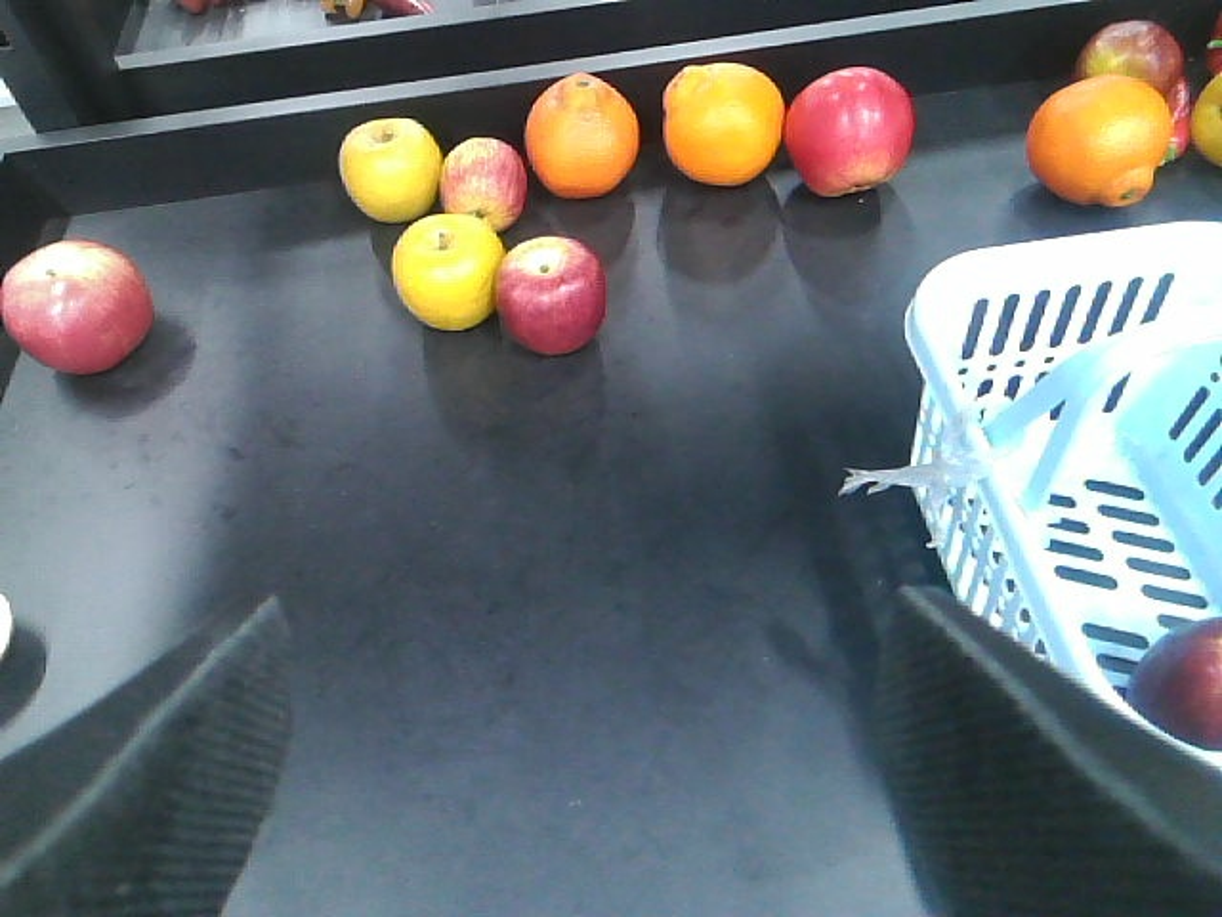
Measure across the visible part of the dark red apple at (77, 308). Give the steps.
Physical size ≈ 8.8 cm
Opposite edges: (77, 241), (77, 373)
Apparent size = 373 − 241 = 132 px
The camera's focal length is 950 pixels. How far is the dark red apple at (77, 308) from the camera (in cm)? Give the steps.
Depth = focal length × physical size ÷ apparent size = 950 × 8.8 ÷ 132 = 63.3 cm
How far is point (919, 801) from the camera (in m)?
0.110
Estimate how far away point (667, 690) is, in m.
0.496
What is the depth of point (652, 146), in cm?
80.1
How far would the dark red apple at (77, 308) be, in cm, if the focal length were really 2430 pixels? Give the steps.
Depth = focal length × physical size ÷ apparent size = 2430 × 8.8 ÷ 132 = 162.0 cm
